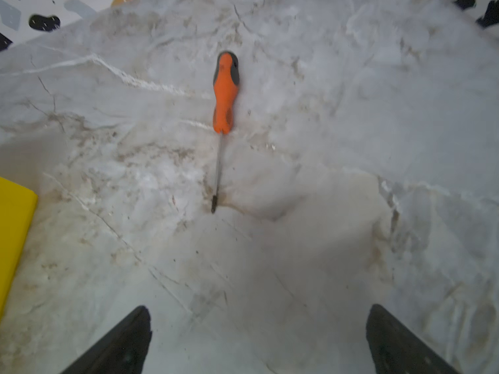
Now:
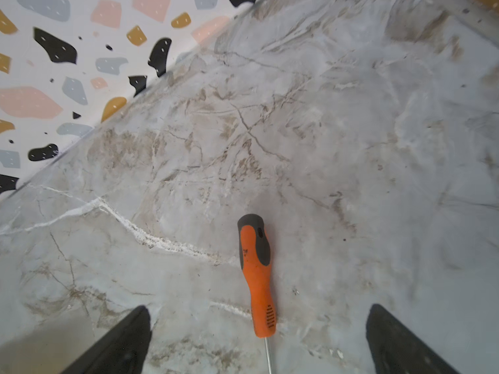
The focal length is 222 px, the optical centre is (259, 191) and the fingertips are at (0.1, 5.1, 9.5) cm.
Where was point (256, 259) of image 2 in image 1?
[229, 77]
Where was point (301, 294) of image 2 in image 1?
[254, 114]
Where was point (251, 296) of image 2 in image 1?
[216, 102]
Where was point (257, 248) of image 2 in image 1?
[231, 70]
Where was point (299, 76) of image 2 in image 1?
out of view
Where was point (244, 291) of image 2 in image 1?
[210, 110]
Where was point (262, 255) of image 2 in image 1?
[234, 76]
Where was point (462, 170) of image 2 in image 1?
[384, 47]
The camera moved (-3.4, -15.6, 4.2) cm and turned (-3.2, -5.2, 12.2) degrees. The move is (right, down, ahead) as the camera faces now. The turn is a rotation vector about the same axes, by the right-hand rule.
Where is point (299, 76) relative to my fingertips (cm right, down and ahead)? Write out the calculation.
Same point in image 1: out of view, so can't triangulate
Depth by eye: about 23.1 cm
Right of the camera: about 4.1 cm
Down from the camera: about -11.1 cm
From the fingertips = (right, down, depth) - fingertips = (4.1, -11.1, 23.1) - (0.1, 5.1, 9.5) = (4.0, -16.2, 13.6) cm
Is that point where the fingertips would close? no
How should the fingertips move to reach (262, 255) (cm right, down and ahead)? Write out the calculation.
Same point in image 1: (234, 76)
Lens distortion: small, but non-square pixels can throw off triangulation
Depth by eye: about 17.1 cm
Right of the camera: about 0.2 cm
Down from the camera: about 4.6 cm
From the fingertips = (right, down, depth) - fingertips = (0.2, 4.6, 17.1) - (0.1, 5.1, 9.5) = (0.1, -0.5, 7.6) cm
Is that point where the fingertips would close? no
